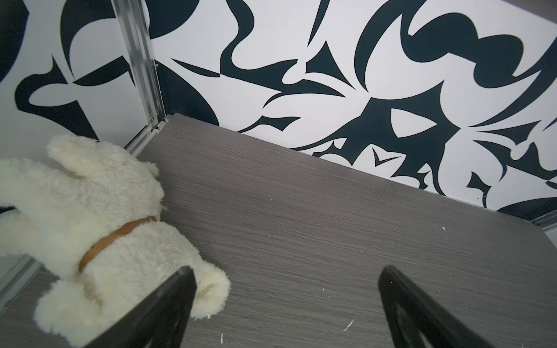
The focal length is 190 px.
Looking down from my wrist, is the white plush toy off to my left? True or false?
true
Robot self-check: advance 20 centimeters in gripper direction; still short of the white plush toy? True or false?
false
